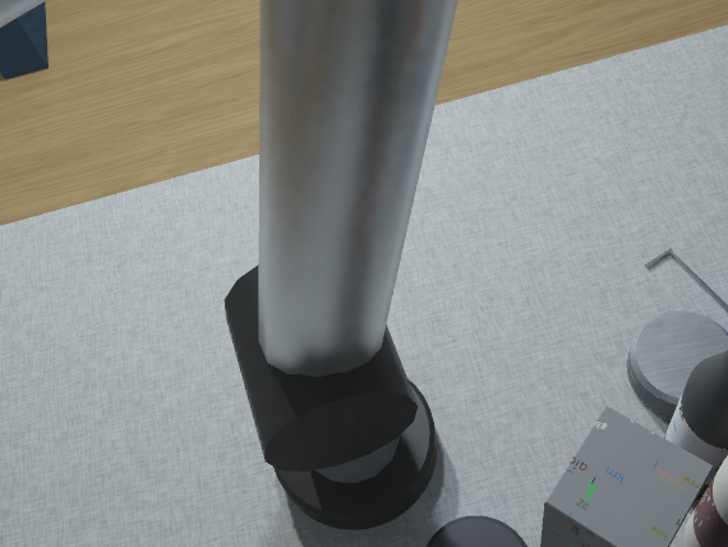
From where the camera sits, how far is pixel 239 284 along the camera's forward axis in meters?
0.591

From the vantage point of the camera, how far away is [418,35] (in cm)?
33.5

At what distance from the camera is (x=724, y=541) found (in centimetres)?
59.0

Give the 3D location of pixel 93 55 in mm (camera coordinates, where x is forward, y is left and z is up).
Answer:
(2410, 731, 589)

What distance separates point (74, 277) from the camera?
2.903ft

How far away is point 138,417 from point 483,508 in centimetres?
31.3

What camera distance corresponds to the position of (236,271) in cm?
86.1

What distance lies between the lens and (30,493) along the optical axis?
0.775 metres

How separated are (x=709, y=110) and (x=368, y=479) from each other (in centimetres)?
50.0

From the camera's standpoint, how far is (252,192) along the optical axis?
0.907 m

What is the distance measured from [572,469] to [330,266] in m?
0.203

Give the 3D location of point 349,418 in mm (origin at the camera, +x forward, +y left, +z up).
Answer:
(555, 9, -90)

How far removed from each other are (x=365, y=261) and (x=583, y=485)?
0.197 meters

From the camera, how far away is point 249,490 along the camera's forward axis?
74.8 centimetres

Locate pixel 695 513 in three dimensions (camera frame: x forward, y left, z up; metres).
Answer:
(0.641, -0.238, -0.172)

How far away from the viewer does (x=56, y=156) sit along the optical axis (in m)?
2.241
